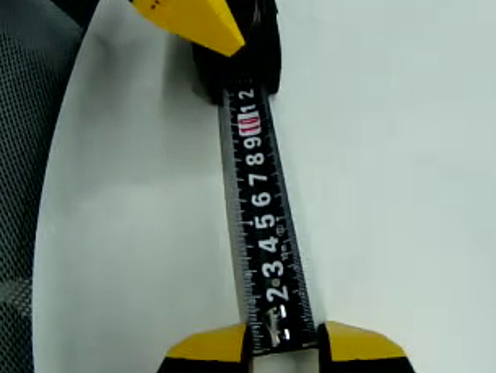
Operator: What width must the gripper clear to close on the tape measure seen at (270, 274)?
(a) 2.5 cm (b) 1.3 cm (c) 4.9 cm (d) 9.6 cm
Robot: a
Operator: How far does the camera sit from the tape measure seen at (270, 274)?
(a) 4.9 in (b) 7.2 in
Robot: a
